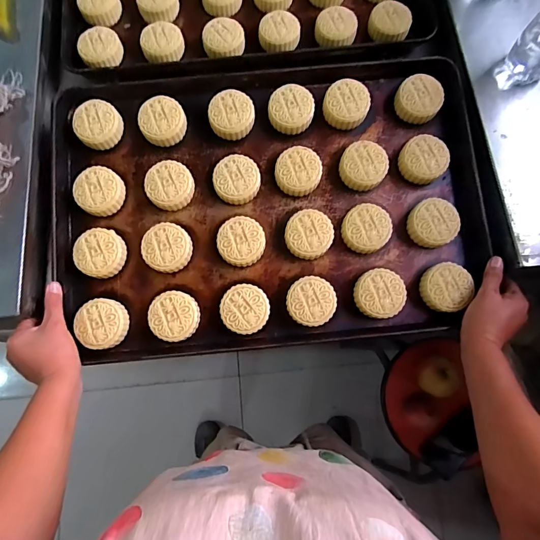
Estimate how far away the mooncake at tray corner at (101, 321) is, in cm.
51.5
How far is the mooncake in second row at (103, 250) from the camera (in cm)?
53.1
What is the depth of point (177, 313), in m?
0.51
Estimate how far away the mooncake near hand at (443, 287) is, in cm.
51.9
